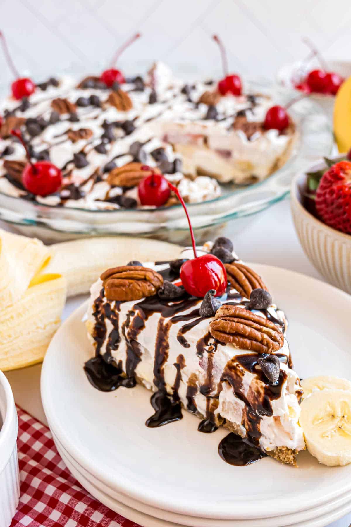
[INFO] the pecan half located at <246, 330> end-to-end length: 27 mm
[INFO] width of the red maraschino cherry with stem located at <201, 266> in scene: 16 mm
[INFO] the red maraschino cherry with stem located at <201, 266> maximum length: 47 mm
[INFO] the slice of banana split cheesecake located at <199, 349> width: 70 mm
